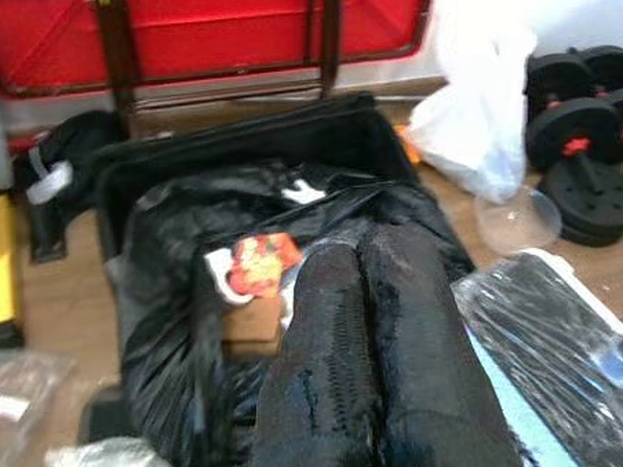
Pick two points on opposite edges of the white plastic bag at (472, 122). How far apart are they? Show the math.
True size ~ 33.4 cm
Endpoints: (457, 184), (496, 30)
Size in pixels = sqrt((496 - 457)**2 + (184 - 30)**2) = 159 px
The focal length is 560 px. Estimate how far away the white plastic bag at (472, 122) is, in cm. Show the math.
Distance = focal length * true size / size in pixels = 560 * 33.4 / 159 = 117.6 cm
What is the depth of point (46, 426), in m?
0.82
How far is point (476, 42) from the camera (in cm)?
115.5
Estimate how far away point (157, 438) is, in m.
0.64
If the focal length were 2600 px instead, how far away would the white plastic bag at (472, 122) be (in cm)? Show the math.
Distance = focal length * true size / size in pixels = 2600 * 33.4 / 159 = 546.2 cm
